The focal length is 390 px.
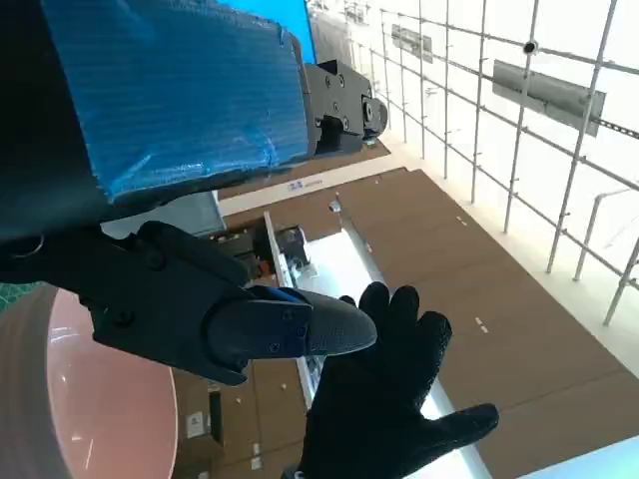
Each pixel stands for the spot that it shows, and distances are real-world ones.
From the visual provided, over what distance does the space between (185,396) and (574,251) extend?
9.648 ft

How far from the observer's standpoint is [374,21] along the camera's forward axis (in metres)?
5.134

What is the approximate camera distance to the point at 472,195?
153.09 inches

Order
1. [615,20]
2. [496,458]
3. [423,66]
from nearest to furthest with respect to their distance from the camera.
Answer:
[496,458] < [615,20] < [423,66]

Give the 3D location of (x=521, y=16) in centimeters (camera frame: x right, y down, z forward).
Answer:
(160.1, -177.5, 304.7)

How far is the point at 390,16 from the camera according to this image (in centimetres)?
484.0

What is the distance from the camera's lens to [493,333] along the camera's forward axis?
249.3 centimetres

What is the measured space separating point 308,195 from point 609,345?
2855 mm

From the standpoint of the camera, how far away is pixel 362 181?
413.5 centimetres

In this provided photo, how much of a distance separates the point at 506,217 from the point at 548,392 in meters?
1.763

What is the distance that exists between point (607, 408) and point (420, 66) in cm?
375.7

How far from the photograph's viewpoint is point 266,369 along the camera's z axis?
2.483 meters

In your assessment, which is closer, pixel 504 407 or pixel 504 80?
pixel 504 407

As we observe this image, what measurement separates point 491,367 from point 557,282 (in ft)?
3.415

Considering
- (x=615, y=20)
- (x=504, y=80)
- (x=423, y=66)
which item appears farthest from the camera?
(x=423, y=66)

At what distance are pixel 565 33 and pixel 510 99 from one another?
0.652 meters

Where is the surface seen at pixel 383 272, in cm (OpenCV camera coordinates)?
(51.0, 24.0, 304.6)

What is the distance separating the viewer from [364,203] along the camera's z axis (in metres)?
3.814

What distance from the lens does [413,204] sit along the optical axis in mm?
3705

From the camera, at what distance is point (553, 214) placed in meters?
3.127

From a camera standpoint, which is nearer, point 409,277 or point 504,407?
point 504,407

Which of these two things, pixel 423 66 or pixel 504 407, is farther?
pixel 423 66

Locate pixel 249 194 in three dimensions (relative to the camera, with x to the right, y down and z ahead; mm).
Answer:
(-766, -531, 4350)
